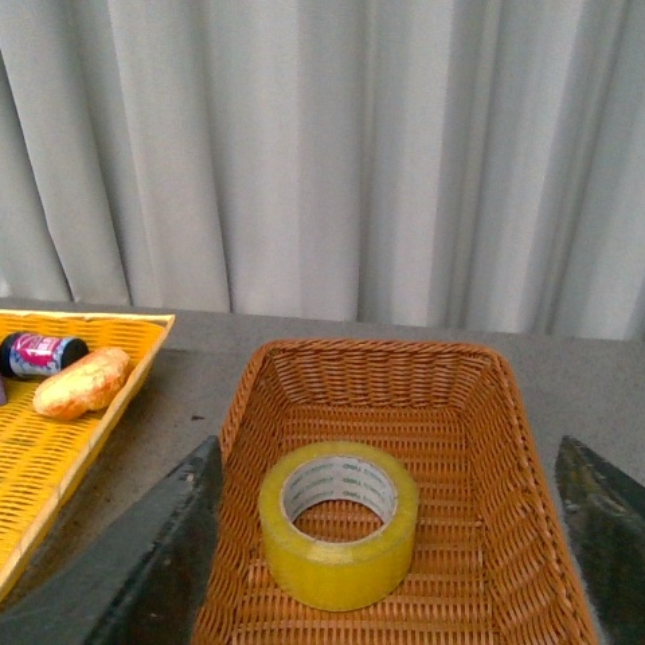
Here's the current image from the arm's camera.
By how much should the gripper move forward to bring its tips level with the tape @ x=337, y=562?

Estimated 13.7 cm.

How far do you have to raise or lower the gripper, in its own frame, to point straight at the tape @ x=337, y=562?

Move 22.0 cm down.

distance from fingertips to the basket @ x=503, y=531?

Looks like 32.5 cm.

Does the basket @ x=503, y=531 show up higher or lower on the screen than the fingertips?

In the picture, the basket @ x=503, y=531 appears lower than the fingertips.

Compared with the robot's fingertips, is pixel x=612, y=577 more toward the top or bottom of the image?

Pixel x=612, y=577 is closer to the bottom edge than the robot's fingertips.

